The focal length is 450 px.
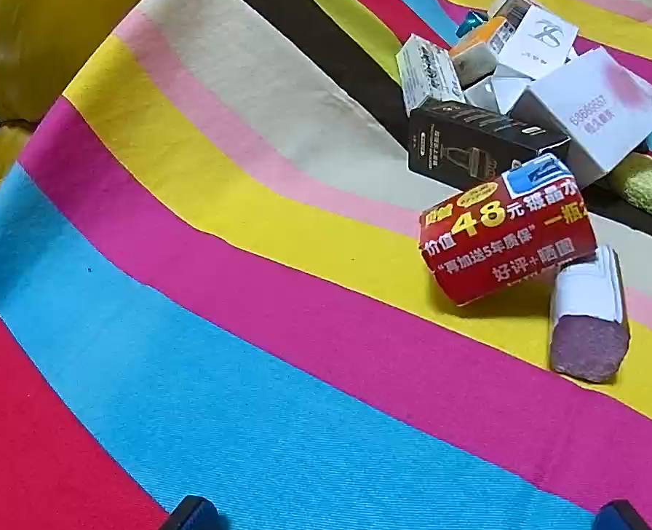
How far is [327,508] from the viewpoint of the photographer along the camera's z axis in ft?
0.363

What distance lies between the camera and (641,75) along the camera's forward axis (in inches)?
12.50

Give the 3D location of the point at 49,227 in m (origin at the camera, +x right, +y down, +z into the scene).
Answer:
(-0.161, -0.030, 0.225)

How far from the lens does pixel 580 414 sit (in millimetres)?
121

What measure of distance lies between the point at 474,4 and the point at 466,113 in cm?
27.0

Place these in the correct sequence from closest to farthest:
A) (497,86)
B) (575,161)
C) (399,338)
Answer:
1. (399,338)
2. (575,161)
3. (497,86)

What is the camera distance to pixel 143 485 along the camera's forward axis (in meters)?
0.123

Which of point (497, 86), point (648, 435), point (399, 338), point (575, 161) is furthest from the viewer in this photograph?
point (497, 86)

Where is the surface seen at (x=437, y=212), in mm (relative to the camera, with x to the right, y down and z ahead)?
(40, -20, 160)

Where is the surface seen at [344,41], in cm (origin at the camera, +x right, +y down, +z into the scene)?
(0.7, -16.5, 29.9)

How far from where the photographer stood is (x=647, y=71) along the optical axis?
314 mm

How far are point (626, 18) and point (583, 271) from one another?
37.2 cm

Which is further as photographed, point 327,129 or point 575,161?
point 327,129

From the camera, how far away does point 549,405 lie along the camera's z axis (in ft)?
0.414

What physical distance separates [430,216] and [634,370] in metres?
0.096

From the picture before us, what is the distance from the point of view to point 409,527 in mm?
103

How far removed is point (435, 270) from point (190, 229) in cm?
13.9

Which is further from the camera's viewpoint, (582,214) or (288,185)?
(288,185)

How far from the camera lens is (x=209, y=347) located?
167 millimetres

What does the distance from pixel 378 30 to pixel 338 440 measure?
304 mm

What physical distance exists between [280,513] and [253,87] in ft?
0.813

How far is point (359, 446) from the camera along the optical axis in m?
0.125

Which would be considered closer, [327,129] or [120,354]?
[120,354]
